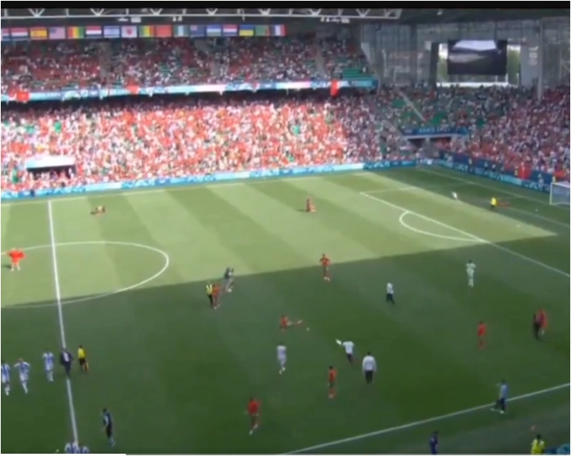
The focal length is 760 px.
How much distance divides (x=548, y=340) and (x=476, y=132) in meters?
38.6

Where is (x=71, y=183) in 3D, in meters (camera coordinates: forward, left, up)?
(52.78, 14.83, 3.07)

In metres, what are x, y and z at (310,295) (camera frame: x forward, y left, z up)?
(27.64, -0.91, -2.45)

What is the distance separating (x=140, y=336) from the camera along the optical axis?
24.3 m

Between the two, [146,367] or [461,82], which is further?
[461,82]

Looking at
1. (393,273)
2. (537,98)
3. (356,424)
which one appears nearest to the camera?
(356,424)

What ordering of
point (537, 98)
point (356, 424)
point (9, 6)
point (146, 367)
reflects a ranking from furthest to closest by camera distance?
point (537, 98) > point (9, 6) > point (146, 367) > point (356, 424)

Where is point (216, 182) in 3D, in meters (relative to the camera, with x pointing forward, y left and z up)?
(54.31, 4.92, 3.22)

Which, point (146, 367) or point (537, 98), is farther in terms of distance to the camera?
point (537, 98)

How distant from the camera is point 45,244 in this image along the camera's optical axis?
121ft

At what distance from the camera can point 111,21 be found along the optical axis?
59.5 m

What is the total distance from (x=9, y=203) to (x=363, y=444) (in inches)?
1461

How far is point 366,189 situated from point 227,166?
40.7ft

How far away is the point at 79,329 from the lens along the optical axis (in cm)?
2511

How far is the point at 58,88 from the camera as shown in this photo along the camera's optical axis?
57.3 m

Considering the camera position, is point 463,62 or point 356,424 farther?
point 463,62

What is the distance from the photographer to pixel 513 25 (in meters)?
61.8

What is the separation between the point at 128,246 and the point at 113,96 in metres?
27.5

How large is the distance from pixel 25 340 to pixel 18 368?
324cm

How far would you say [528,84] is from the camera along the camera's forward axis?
63.1 metres

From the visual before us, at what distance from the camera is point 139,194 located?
50312mm

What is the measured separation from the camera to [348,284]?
2878 cm

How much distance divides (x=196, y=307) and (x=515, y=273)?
12.4m
